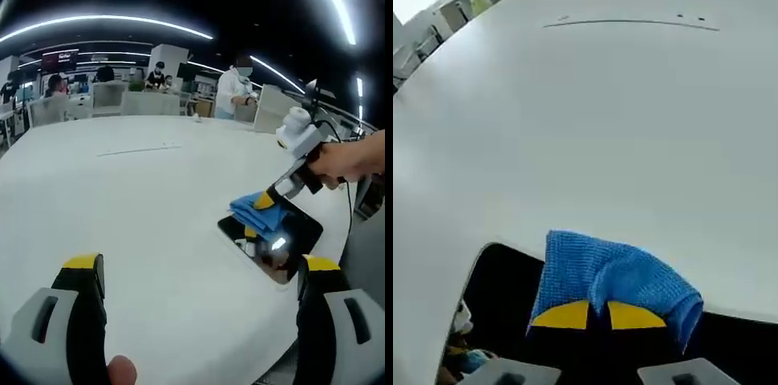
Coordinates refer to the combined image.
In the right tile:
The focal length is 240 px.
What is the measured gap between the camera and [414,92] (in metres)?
0.41

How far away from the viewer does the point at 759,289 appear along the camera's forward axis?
110 millimetres

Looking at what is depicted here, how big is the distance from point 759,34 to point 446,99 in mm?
502

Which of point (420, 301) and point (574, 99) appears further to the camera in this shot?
point (574, 99)

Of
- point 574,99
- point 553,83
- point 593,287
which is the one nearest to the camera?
point 593,287

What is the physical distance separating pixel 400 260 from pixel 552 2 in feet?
1.98

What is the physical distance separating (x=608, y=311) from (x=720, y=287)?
74mm

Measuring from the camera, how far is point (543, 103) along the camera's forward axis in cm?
23.5

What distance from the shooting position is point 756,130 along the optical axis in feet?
0.53

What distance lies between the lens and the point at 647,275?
10.9 centimetres

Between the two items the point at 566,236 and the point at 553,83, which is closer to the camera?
the point at 566,236

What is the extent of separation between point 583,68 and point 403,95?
1.630 ft

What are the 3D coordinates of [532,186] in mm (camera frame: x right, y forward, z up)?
(-42, 187, 5)

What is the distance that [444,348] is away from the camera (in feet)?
0.44

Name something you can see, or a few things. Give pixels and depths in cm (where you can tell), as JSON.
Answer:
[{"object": "mirror", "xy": [499, 294]}, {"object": "round white table", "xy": [663, 113], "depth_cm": 19.1}, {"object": "cloth", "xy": [612, 277], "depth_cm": 10.9}]

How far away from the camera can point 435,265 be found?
17.6 centimetres

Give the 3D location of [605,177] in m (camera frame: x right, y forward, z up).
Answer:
(0.015, 0.174, 0.011)

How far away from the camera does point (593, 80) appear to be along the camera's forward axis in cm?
23.5
